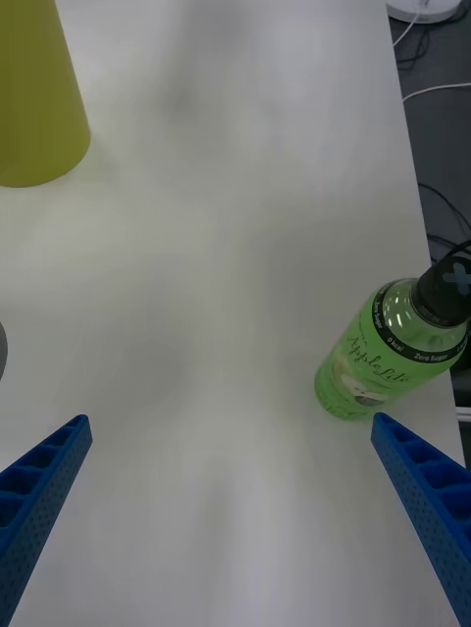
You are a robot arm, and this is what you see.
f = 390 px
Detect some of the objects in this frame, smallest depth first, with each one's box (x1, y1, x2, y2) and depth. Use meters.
green bottle: [315, 245, 471, 419]; 0.215 m
yellow-green cylinder: [0, 0, 90, 187]; 0.430 m
black cable: [427, 233, 456, 249]; 1.375 m
black cable: [396, 1, 471, 72]; 1.878 m

